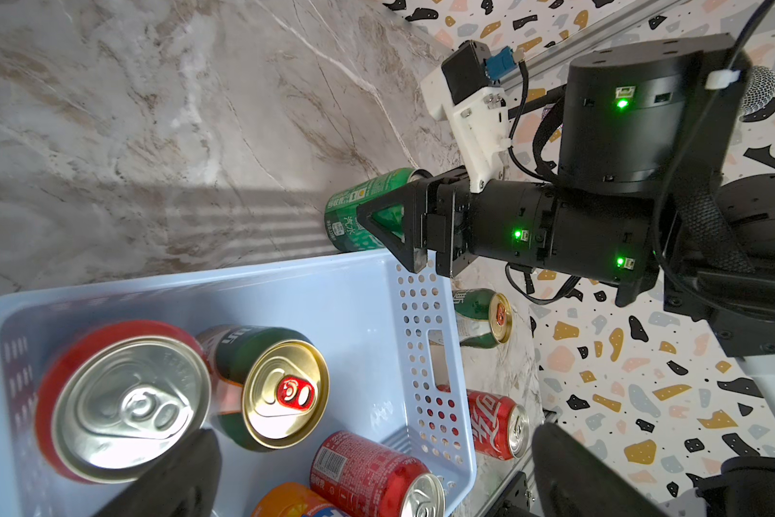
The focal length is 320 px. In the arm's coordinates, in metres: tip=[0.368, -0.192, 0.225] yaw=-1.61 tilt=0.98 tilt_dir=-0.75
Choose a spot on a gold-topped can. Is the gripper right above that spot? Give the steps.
Gold-topped can: pixel (266, 363)
Going straight down, the gripper lands at: (239, 396)
Error right in the picture ≈ 0.013 m
Error up in the picture ≈ 0.015 m
Picture right, in the arm's axes = (cos(yaw), sin(yaw)) = (cos(-1.61), sin(-1.61)) = (-0.039, -0.999)
Picture up, in the arm's axes = (-sin(yaw), cos(yaw)) = (0.999, -0.039)
Move = error right × picture right + error up × picture up = 0.013 × (-0.039, -0.999) + 0.015 × (0.999, -0.039) = (0.014, -0.014) m
Goal = tip + move = (0.368, -0.192) + (0.014, -0.014) = (0.382, -0.206) m
Distance to move = √(0.014² + (-0.014)²) = 0.01980 m
Lined up (within 0.02 m)? 0.01980 < 0.02, so yes
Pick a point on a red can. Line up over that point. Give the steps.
Red can: pixel (378, 483)
Going straight down, the gripper lands at: (239, 396)
Error right in the picture ≈ 0.122 m
Error up in the picture ≈ -0.076 m
Picture right, in the arm's axes = (cos(yaw), sin(yaw)) = (cos(-1.61), sin(-1.61)) = (-0.039, -0.999)
Picture up, in the arm's axes = (-sin(yaw), cos(yaw)) = (0.999, -0.039)
Move = error right × picture right + error up × picture up = 0.122 × (-0.039, -0.999) + (-0.076) × (0.999, -0.039) = (-0.081, -0.119) m
Goal = tip + move = (0.368, -0.192) + (-0.081, -0.119) = (0.287, -0.311) m
Distance to move = √((-0.081)² + (-0.119)²) = 0.144 m
Lined up before the move (within 0.02 m)? 0.144 ≥ 0.02, so no
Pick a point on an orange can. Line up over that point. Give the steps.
Orange can: pixel (292, 512)
Going straight down, the gripper lands at: (239, 396)
Error right in the picture ≈ 0.074 m
Error up in the picture ≈ -0.092 m
Picture right, in the arm's axes = (cos(yaw), sin(yaw)) = (cos(-1.61), sin(-1.61)) = (-0.039, -0.999)
Picture up, in the arm's axes = (-sin(yaw), cos(yaw)) = (0.999, -0.039)
Move = error right × picture right + error up × picture up = 0.074 × (-0.039, -0.999) + (-0.092) × (0.999, -0.039) = (-0.095, -0.070) m
Goal = tip + move = (0.368, -0.192) + (-0.095, -0.070) = (0.273, -0.262) m
Distance to move = √((-0.095)² + (-0.070)²) = 0.118 m
Lined up before the move (within 0.02 m)? 0.118 ≥ 0.02, so no
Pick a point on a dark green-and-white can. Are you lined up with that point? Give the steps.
Dark green-and-white can: pixel (481, 305)
Going straight down, the gripper lands at: (239, 396)
Error right in the picture ≈ 0.261 m
Error up in the picture ≈ 0.056 m
Picture right, in the arm's axes = (cos(yaw), sin(yaw)) = (cos(-1.61), sin(-1.61)) = (-0.039, -0.999)
Picture up, in the arm's axes = (-sin(yaw), cos(yaw)) = (0.999, -0.039)
Move = error right × picture right + error up × picture up = 0.261 × (-0.039, -0.999) + 0.056 × (0.999, -0.039) = (0.046, -0.263) m
Goal = tip + move = (0.368, -0.192) + (0.046, -0.263) = (0.414, -0.455) m
Distance to move = √(0.046² + (-0.263)²) = 0.267 m
Lined up (within 0.02 m)? 0.267 ≥ 0.02, so no
